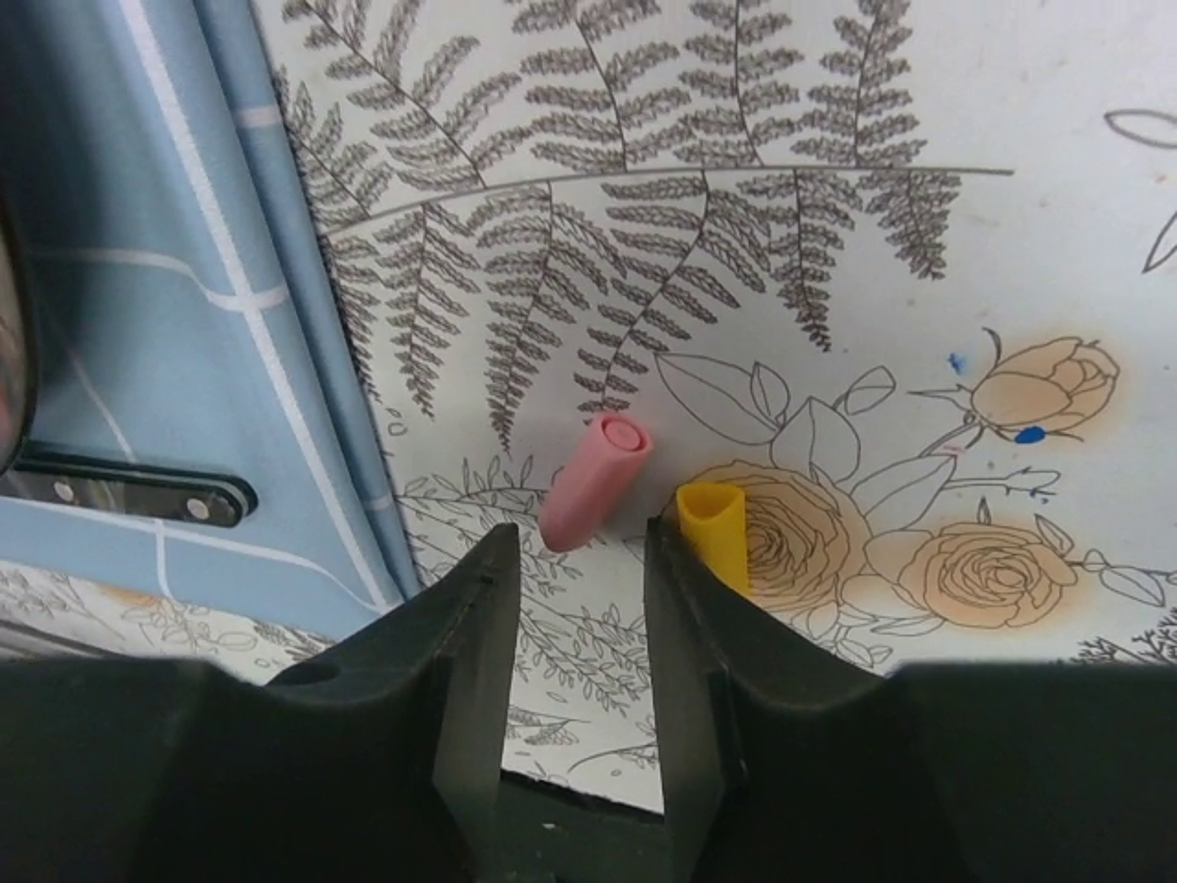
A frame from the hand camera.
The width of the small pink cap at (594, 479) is 0.5 in.
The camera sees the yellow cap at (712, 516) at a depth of 5.3 in.
